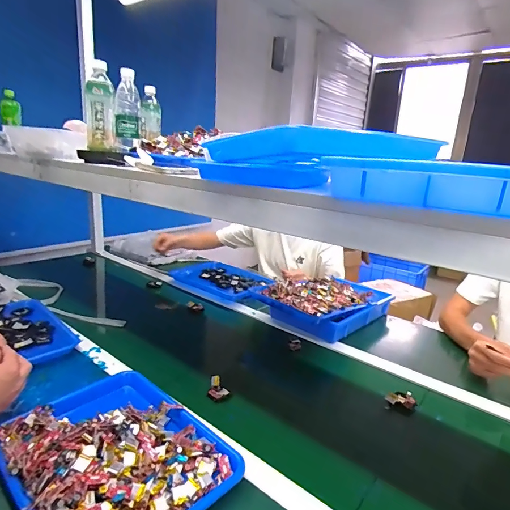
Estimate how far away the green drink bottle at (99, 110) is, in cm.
83.5
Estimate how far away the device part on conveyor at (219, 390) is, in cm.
72.0
